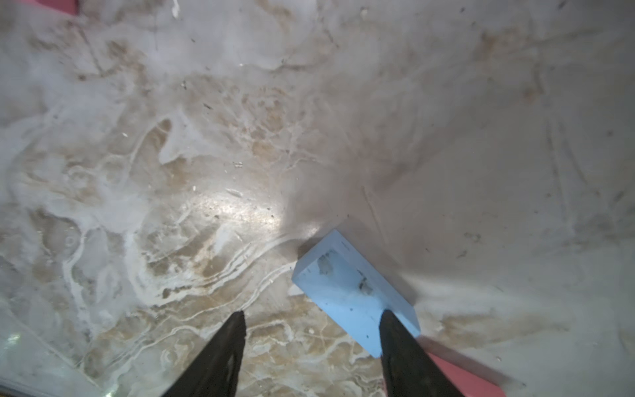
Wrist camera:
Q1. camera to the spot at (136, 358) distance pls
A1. The depth is 170 millimetres.

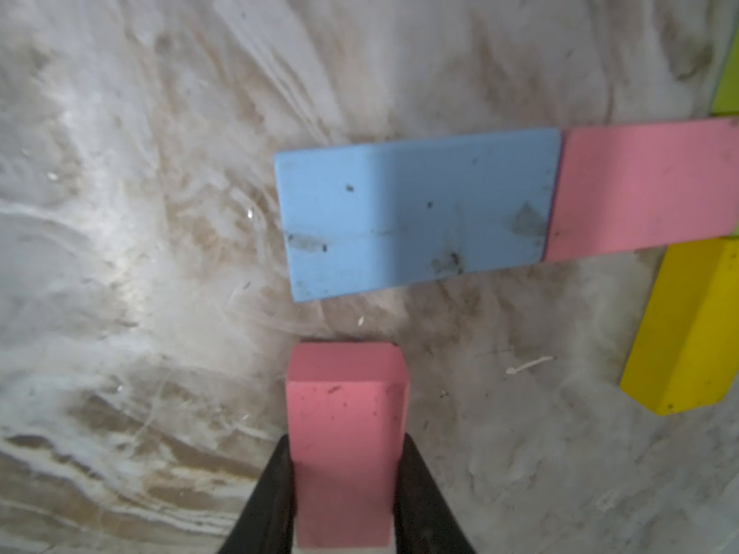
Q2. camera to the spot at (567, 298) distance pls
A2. The depth is 107 millimetres.

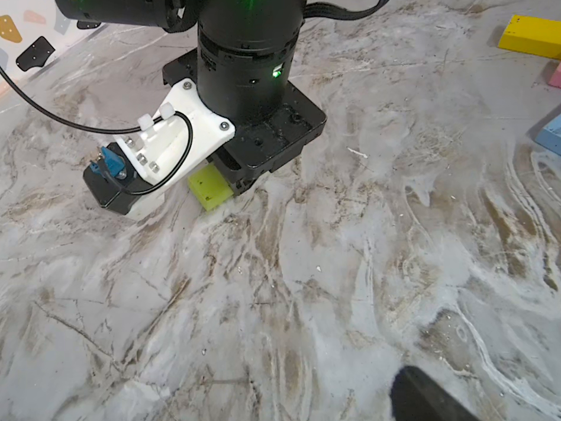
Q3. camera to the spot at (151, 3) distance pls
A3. The depth is 173 millimetres.

